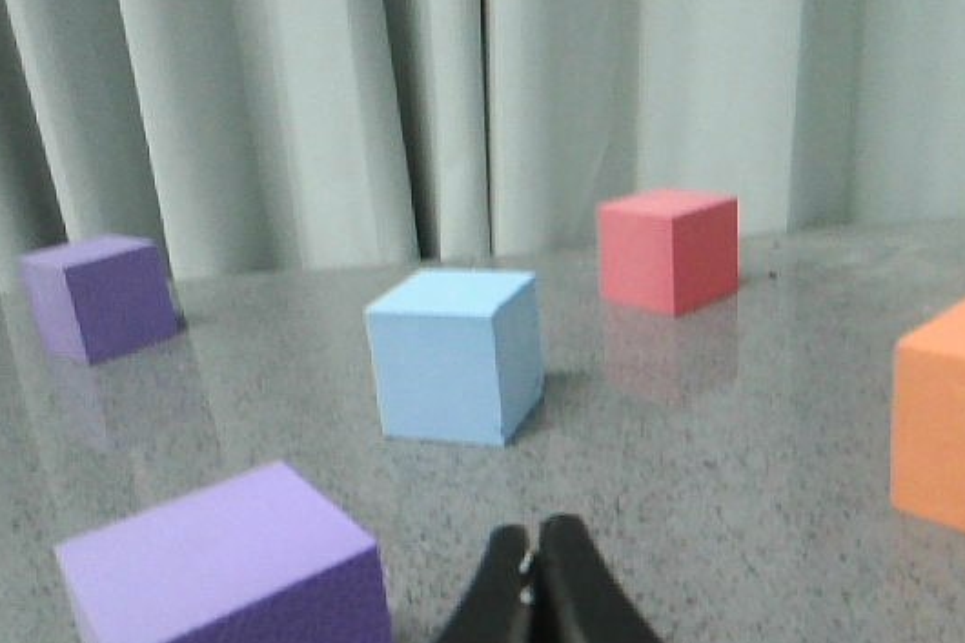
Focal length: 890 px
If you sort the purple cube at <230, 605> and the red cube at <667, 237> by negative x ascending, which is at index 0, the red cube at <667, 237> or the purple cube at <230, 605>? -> The red cube
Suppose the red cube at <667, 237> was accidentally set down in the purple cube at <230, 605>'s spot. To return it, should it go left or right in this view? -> Right
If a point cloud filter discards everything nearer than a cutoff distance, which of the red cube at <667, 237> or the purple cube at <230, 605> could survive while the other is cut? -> The red cube
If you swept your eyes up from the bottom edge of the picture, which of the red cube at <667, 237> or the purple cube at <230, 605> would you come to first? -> The purple cube
